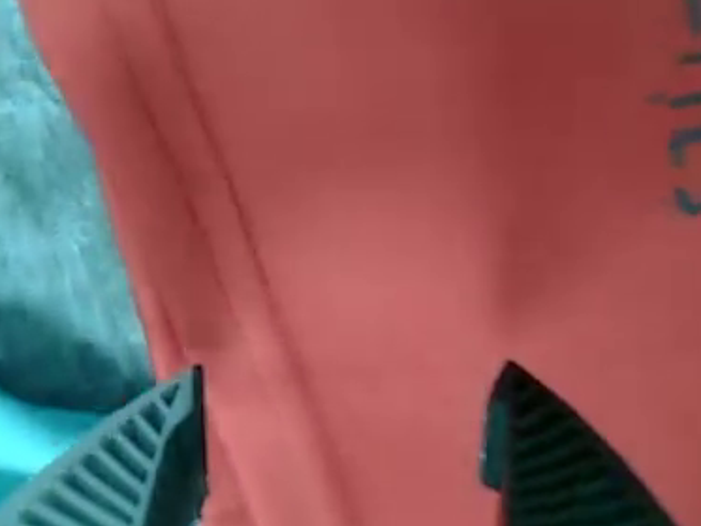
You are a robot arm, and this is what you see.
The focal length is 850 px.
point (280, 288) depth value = 12.5 cm.
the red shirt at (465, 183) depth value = 12.4 cm.
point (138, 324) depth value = 13.9 cm.
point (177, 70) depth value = 11.7 cm.
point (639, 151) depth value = 12.9 cm.
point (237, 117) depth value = 11.8 cm.
